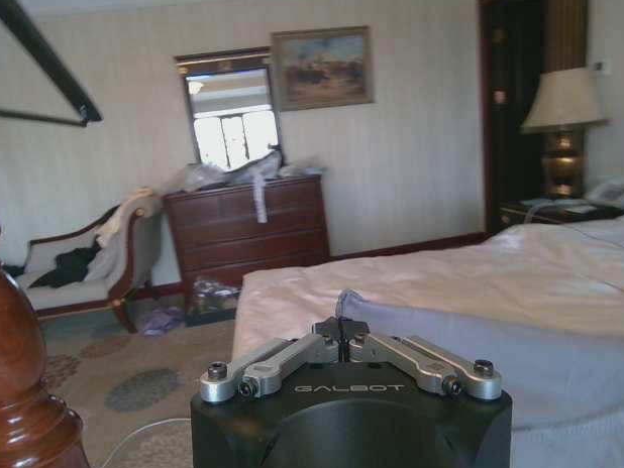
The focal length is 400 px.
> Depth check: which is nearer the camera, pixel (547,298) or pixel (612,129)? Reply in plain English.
Pixel (547,298), I think.
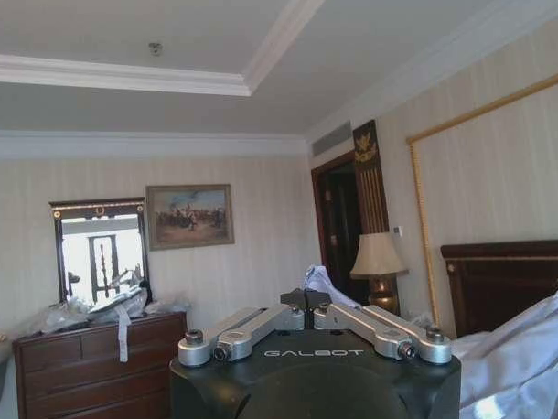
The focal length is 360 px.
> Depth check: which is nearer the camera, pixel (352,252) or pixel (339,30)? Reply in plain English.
Pixel (339,30), I think.
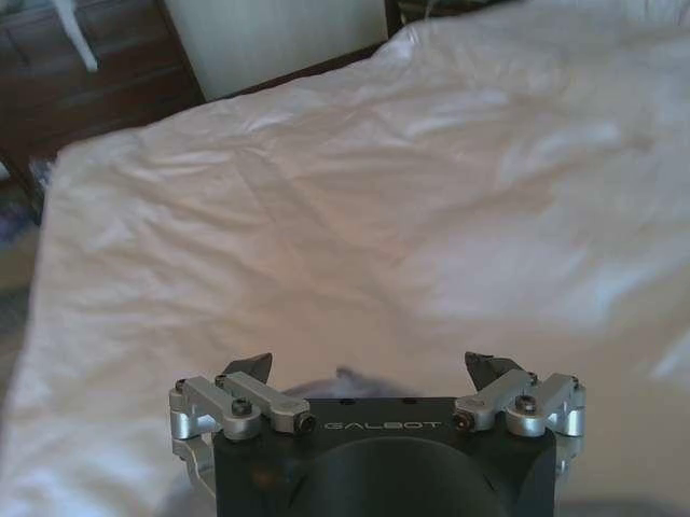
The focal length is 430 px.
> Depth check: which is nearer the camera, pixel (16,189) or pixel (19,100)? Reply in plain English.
Pixel (19,100), I think.
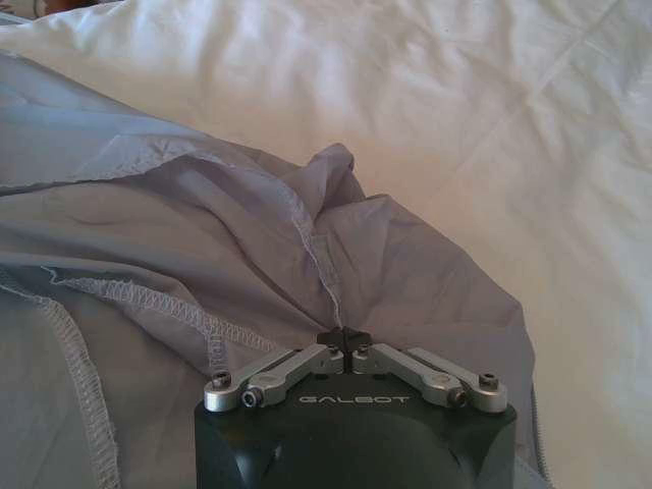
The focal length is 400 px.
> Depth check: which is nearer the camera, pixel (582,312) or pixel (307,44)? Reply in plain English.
Pixel (582,312), I think.
